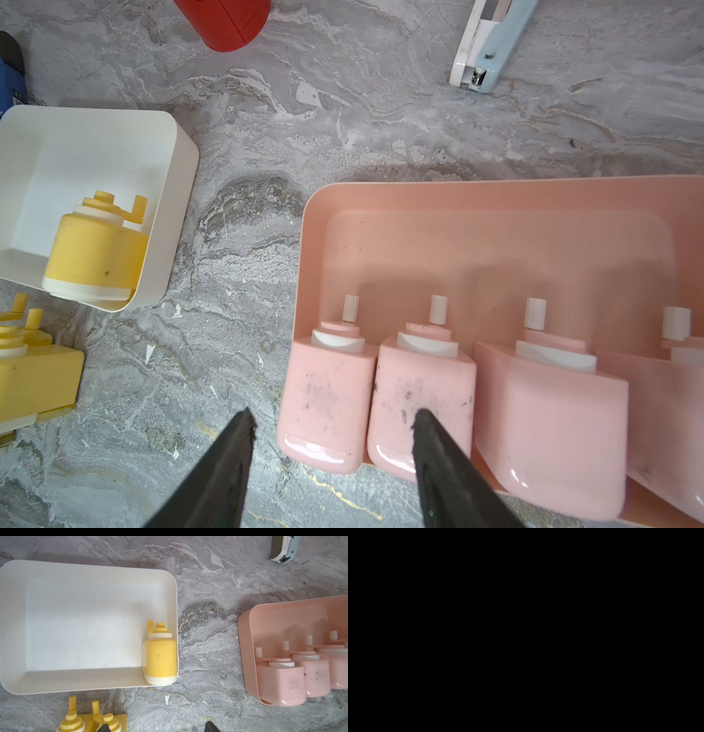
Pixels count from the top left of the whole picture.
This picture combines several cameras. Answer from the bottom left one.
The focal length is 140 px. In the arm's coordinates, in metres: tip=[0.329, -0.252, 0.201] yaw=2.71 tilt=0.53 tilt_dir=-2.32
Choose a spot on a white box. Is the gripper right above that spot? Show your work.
White box: at (87, 568)
Spot straight below the gripper: (141, 682)
Offset right in the image ~ -0.087 m
Offset up in the image ~ 0.172 m
Image right, in the arm's axes = (cos(yaw), sin(yaw)) = (cos(2.71), sin(2.71)) = (-0.908, 0.418)
Image up, in the arm's axes = (-sin(yaw), cos(yaw)) = (-0.418, -0.908)
Move = offset right * image right + offset up * image up = -0.087 * (-0.908, 0.418) + 0.172 * (-0.418, -0.908) = (0.007, -0.193) m
Target = tip + move = (0.329, -0.252) + (0.007, -0.193) = (0.336, -0.445) m
Length of the move = sqrt(0.007**2 + (-0.193)**2) = 0.193 m
Lined up (within 0.02 m)? 0.193 >= 0.02, so no
